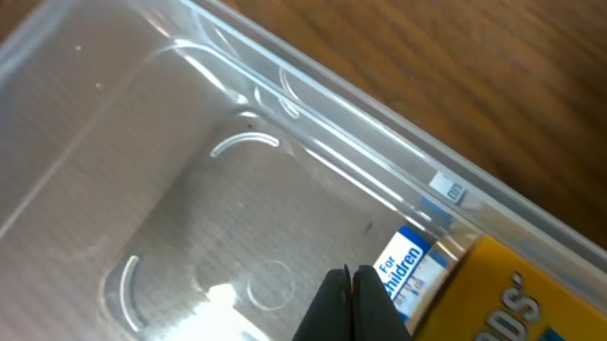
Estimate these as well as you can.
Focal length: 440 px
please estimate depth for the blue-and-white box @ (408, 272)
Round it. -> roughly 18 centimeters
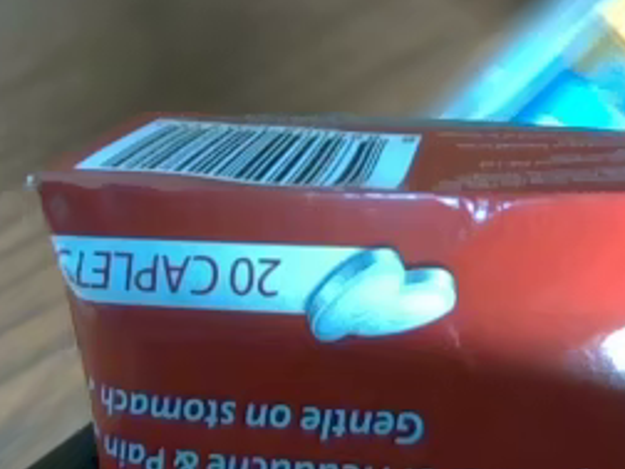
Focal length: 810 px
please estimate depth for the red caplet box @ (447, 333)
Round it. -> roughly 7 centimeters
